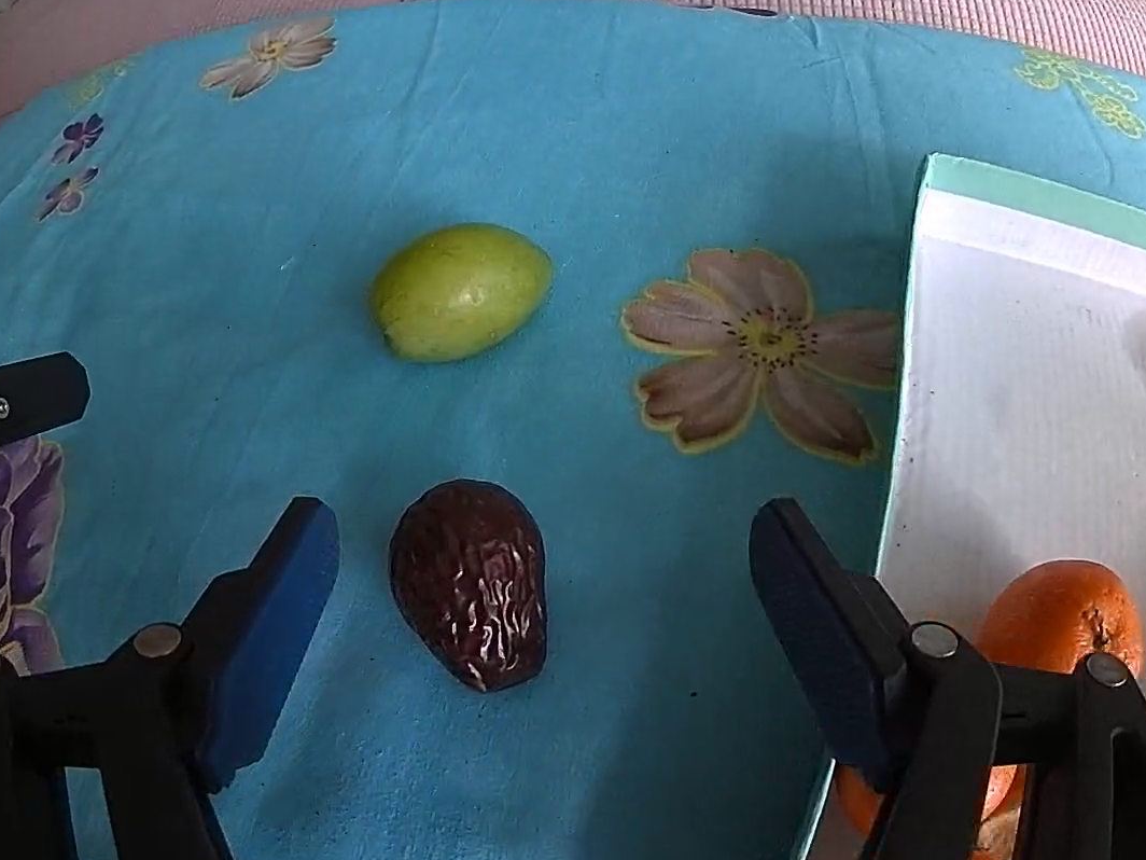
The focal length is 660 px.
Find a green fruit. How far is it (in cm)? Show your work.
Location: (466, 286)
Edges: (382, 331), (539, 249)
Size in pixels = √((539 - 382)² + (331 - 249)²) = 177 px
Physical size ≈ 4.9 cm
Depth = focal length × physical size / size in pixels = 660 × 4.9 / 177 = 18.3 cm
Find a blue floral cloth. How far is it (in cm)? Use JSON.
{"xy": [185, 218], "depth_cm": 25.2}
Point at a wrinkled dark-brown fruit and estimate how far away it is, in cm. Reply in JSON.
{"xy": [466, 548], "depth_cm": 12.2}
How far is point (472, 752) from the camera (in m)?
0.120
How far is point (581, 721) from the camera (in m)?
0.122
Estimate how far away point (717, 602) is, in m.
0.134
